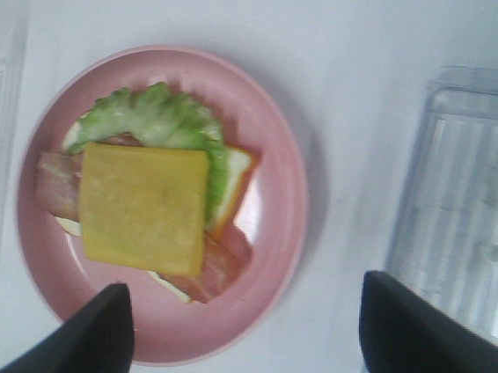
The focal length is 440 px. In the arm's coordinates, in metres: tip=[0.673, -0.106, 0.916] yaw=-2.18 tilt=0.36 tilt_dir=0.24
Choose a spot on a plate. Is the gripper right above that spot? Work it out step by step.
Plate: pixel (178, 332)
Spot straight below the gripper: (299, 216)
Offset right in the image ≈ -0.082 m
Offset up in the image ≈ -0.087 m
Image right, in the arm's axes = (cos(yaw), sin(yaw)) = (cos(-2.18), sin(-2.18)) = (-0.572, -0.820)
Image up, in the arm's axes = (-sin(yaw), cos(yaw)) = (0.820, -0.572)
Move = offset right × image right + offset up × image up = -0.082 × (-0.572, -0.820) + (-0.087) × (0.820, -0.572) = (-0.024, 0.117) m
Goal = tip + move = (0.673, -0.106) + (-0.024, 0.117) = (0.649, 0.011) m
Length of the move = √((-0.024)² + 0.117²) = 0.119 m
Lined up (within 0.02 m)? 0.119 ≥ 0.02, so no
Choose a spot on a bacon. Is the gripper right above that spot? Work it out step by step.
Bacon: pixel (221, 266)
Spot straight below the gripper: (299, 216)
Offset right in the image ≈ -0.046 m
Offset up in the image ≈ -0.033 m
Image right, in the arm's axes = (cos(yaw), sin(yaw)) = (cos(-2.18), sin(-2.18)) = (-0.572, -0.820)
Image up, in the arm's axes = (-sin(yaw), cos(yaw)) = (0.820, -0.572)
Move = offset right × image right + offset up × image up = -0.046 × (-0.572, -0.820) + (-0.033) × (0.820, -0.572) = (-0.001, 0.057) m
Goal = tip + move = (0.673, -0.106) + (-0.001, 0.057) = (0.672, -0.049) m
Length of the move = √((-0.001)² + 0.057²) = 0.057 m
Lined up (within 0.02 m)? 0.057 ≥ 0.02, so no
